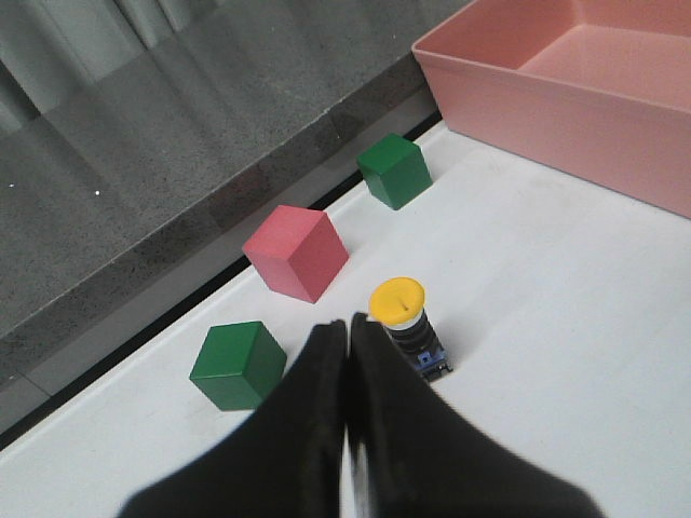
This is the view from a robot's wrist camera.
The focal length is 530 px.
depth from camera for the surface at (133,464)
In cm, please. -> Estimated at 42 centimeters.
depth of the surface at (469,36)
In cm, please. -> I'd estimate 55 centimeters.
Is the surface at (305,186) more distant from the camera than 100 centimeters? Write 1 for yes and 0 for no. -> 0
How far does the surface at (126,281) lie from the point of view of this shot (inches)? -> The surface at (126,281) sits about 19 inches away.
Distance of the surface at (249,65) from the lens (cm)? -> Somewhere near 71 centimeters.
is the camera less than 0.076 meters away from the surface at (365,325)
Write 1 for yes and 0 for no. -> 0
